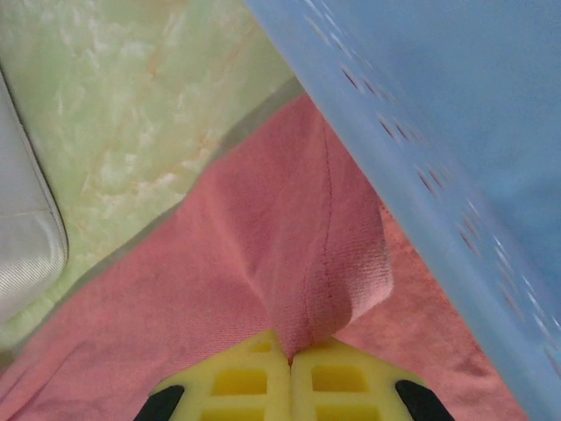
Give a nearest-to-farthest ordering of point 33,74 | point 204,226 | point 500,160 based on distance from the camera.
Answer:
point 500,160, point 204,226, point 33,74

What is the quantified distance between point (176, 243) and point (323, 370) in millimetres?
151

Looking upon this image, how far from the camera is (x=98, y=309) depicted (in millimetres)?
248

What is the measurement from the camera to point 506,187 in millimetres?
123

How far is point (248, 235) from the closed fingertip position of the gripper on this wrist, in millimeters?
86

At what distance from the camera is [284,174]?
16.1 centimetres

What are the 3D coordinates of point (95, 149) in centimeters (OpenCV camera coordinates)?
(-13.1, -4.3, 23.7)

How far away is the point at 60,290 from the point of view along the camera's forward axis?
0.932 ft

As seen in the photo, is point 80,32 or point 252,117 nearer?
point 252,117

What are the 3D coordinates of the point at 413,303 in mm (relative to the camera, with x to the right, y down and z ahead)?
(59, 42, 154)

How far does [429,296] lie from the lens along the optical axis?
0.152m

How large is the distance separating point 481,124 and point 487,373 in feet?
0.347

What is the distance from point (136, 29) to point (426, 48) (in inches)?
6.58

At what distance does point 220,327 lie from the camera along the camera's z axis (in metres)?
0.193

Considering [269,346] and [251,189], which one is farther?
[251,189]

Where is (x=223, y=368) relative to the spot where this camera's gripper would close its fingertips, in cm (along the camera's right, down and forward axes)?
(-1.4, -0.4, -2.2)

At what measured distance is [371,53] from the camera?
0.137 metres

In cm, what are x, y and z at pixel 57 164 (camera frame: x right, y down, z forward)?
(-17.5, -3.6, 26.2)

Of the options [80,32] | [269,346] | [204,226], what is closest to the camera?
[269,346]

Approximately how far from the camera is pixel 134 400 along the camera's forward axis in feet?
0.838

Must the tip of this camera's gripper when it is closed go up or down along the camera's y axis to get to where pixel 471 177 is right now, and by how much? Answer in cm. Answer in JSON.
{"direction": "up", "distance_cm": 4.9}

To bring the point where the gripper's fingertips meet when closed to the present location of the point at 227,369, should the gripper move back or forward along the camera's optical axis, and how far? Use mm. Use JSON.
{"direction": "back", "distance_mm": 22}

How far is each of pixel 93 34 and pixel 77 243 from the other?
0.151 metres

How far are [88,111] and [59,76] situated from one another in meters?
0.042

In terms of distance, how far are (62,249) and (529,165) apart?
303 millimetres

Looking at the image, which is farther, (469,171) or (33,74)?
(33,74)

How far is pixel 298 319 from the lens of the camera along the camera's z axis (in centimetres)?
8.5
